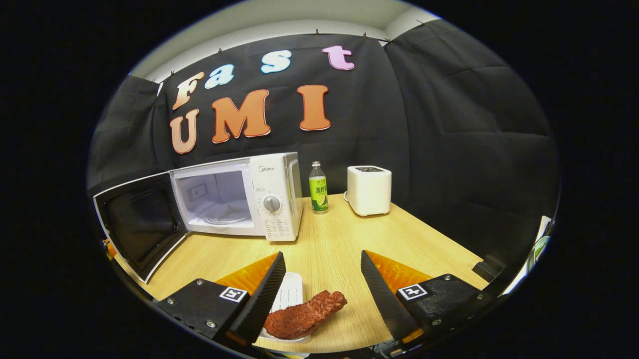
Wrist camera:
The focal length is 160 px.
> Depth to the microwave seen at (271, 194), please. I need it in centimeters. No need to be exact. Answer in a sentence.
The microwave seen at (271, 194) has a depth from the camera of 33 centimeters.
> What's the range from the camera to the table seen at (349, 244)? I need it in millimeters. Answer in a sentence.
The table seen at (349, 244) has a depth from the camera of 348 millimeters.
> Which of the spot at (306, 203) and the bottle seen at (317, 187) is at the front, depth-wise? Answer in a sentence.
Looking at the spot at (306, 203) and the bottle seen at (317, 187), what sits nearer the lens is the bottle seen at (317, 187).
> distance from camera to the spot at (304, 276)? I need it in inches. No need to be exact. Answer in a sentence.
The spot at (304, 276) is at a depth of 10 inches.
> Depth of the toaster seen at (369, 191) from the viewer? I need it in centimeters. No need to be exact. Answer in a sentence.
Seen from the camera, the toaster seen at (369, 191) lies at a depth of 45 centimeters.
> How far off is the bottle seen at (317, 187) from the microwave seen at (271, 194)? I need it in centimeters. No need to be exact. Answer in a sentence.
The microwave seen at (271, 194) and the bottle seen at (317, 187) are 22 centimeters apart.
